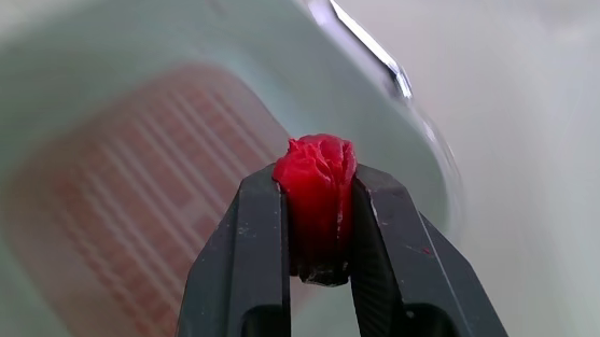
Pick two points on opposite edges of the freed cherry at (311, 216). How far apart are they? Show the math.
Physical size ≈ 2.9 cm
Edge pixels: (307, 282), (317, 135)
Size in the image = √((317 − 307)² + (282 − 135)²) = 147 px
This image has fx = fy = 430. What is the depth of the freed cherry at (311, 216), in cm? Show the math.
Distance from the camera = focal length × physical size / size in the image = 430 × 2.9 / 147 = 8.5 cm
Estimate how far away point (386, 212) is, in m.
0.070
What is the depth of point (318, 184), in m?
0.077
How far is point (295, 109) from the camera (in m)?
0.218
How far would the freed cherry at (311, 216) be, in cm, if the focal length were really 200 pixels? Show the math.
Distance from the camera = focal length × physical size / size in the image = 200 × 2.9 / 147 = 3.9 cm
